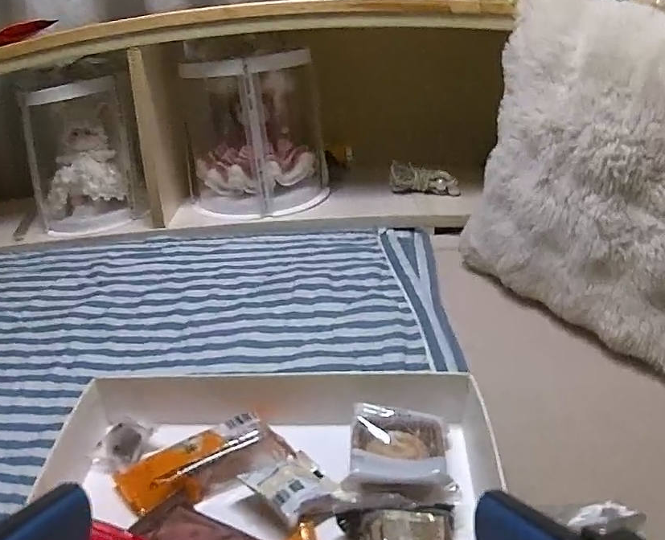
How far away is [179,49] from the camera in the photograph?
2.539 ft

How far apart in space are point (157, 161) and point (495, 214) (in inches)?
16.67

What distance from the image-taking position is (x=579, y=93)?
545 millimetres

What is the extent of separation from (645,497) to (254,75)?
2.048 ft

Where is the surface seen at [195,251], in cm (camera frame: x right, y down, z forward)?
(-16.8, -2.4, 72.6)

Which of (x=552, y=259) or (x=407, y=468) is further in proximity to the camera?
(x=552, y=259)

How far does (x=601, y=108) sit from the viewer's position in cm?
52.8

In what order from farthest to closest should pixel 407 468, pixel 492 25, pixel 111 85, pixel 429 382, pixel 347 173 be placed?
pixel 347 173 → pixel 111 85 → pixel 492 25 → pixel 429 382 → pixel 407 468

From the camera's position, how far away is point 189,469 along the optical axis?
398mm

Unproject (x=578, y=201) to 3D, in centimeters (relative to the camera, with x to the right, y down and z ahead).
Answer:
(24.3, -7.3, 55.5)

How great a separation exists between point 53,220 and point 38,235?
0.032m

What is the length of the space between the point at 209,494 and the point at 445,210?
51.3 cm

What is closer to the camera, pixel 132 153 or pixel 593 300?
pixel 593 300

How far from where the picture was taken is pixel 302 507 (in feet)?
1.220

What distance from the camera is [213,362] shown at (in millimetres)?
543

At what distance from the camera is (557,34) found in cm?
57.6

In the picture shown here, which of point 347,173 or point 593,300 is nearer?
point 593,300

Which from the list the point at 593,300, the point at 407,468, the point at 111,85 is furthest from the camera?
the point at 111,85

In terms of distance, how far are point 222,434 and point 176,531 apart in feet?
0.285

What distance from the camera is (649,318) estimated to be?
0.525 metres

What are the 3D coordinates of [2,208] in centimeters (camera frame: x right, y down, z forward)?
(-57.4, -12.5, 93.8)

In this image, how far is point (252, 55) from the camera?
0.709 m

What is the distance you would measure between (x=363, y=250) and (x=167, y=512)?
415 mm
